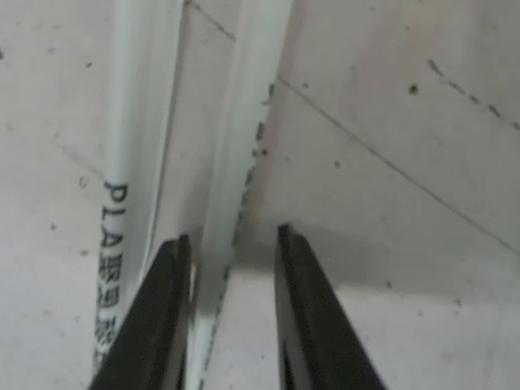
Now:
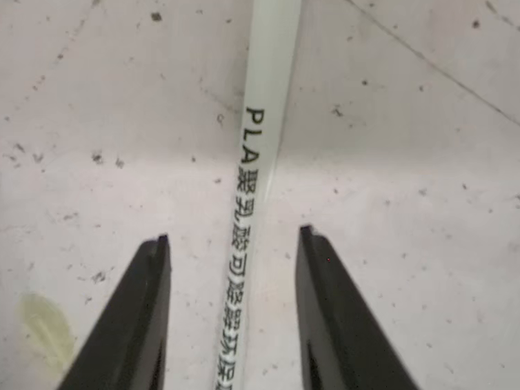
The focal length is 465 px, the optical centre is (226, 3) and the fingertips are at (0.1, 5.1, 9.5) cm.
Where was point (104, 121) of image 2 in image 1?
out of view
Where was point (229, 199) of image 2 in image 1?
[95, 279]
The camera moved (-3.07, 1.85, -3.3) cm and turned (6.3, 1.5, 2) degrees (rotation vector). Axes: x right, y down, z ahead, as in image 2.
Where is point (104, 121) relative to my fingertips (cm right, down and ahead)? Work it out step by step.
Match in image 1: out of view, so can't triangulate
Estimated depth ≈ 13.1 cm
Right of the camera ≈ -3.4 cm
Down from the camera ≈ 3.1 cm
Offset = (right, down, depth) − fingertips = (-3.4, 3.1, 13.1) − (0.1, 5.1, 9.5) = (-3.5, -2.0, 3.6) cm
Would closing now pinch that exact spot? no
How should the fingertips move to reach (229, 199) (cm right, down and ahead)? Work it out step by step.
Match in image 1: (95, 279)
Lens distortion: small
With the camera's turn undone = (95, 279) rotated by (-6.3, -1.5, -2) degrees = (83, 361)
Parallax in y = 361 − 199 = 162 px
Pixels from centre = 361 − 3 = 358 px
Depth = (focal length × move down − pixels from centre × move ahead) ÷ parallax = (465 × 1.85 − 358 × (-3.3)) ÷ 162 = (860.25 − (-1181.4)) ÷ 162 = 2041.65 ÷ 162 = 12.6 cm
Right of the camera ≈ 0.1 cm
Down from the camera ≈ 5.0 cm
Offset = (right, down, depth) − fingertips = (0.1, 5.0, 12.6) − (0.1, 5.1, 9.5) = (0.0, -0.1, 3.1) cm
Would closing now pinch that exact spot? no
